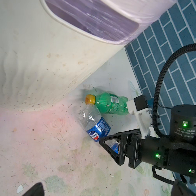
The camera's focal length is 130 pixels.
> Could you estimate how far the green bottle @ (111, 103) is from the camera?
39cm
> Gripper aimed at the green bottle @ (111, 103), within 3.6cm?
No
